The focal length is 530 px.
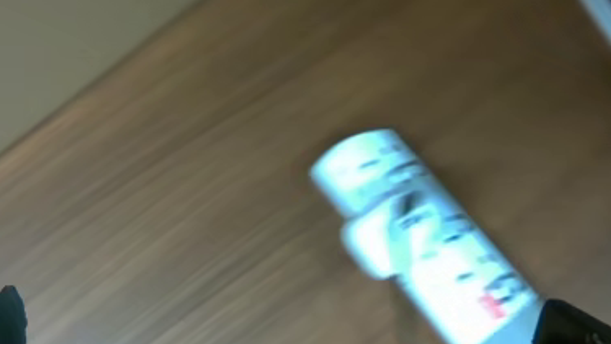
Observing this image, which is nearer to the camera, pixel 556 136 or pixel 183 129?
pixel 556 136

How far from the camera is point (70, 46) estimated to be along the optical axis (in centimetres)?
43.7

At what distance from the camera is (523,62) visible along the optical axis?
0.459 meters

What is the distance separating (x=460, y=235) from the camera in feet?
1.320

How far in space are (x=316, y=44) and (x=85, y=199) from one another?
0.255 metres

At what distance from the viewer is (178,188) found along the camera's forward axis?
46.5 cm

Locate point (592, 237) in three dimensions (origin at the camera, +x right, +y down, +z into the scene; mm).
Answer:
(217, 49, 415)

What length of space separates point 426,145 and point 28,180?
0.363 m

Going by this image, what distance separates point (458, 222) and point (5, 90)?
15.07 inches

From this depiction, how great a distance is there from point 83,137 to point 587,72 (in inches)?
17.78

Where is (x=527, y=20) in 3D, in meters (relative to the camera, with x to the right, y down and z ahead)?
(0.197, -0.135, 0.468)

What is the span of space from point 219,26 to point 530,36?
285 mm

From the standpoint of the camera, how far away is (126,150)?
1.577 ft

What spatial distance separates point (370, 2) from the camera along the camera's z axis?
492 mm

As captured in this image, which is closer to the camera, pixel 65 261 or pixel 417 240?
pixel 417 240

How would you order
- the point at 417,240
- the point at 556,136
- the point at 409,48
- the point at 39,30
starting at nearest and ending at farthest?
1. the point at 417,240
2. the point at 39,30
3. the point at 556,136
4. the point at 409,48

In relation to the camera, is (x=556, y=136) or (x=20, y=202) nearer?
(x=556, y=136)

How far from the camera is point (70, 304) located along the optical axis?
0.448 m

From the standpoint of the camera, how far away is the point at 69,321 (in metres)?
0.445

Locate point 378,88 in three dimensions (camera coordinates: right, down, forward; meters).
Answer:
(0.065, -0.074, 0.468)

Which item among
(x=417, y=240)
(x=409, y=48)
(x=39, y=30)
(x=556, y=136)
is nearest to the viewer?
(x=417, y=240)

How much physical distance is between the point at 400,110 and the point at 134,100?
0.248m

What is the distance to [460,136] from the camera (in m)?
0.448
